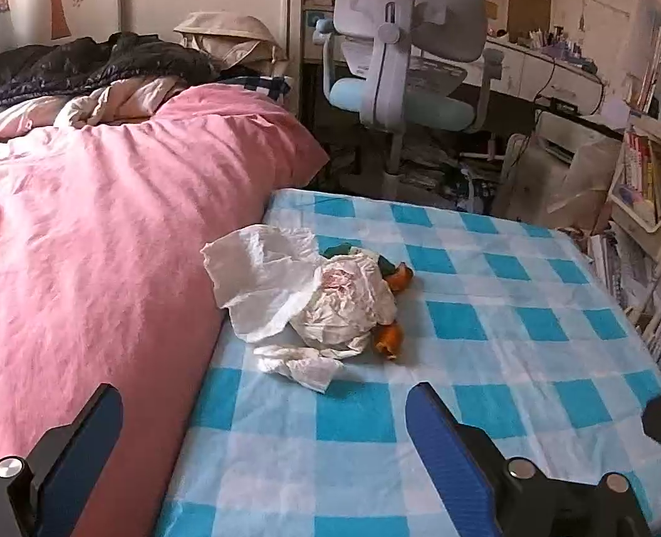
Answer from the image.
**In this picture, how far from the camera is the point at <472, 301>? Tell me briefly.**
Its depth is about 400 mm.

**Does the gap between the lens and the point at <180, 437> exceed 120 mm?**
yes

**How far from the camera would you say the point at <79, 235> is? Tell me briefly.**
Looks like 315 mm.

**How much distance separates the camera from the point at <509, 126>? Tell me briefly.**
About 1572 mm.

